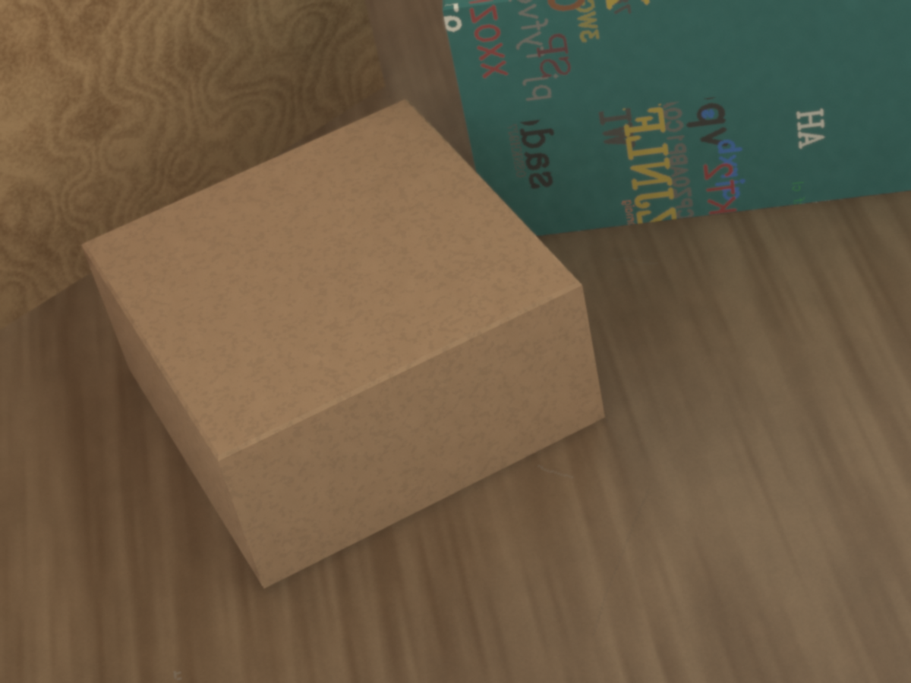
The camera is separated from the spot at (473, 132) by 516 millimeters.
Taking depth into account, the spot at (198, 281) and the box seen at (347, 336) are 45 millimeters apart.
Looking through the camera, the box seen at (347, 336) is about 457 millimeters away.
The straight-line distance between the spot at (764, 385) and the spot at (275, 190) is 128 millimeters.
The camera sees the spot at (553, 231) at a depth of 538 millimeters.
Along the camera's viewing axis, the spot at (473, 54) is 500 millimeters out.
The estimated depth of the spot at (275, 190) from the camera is 501 millimeters.
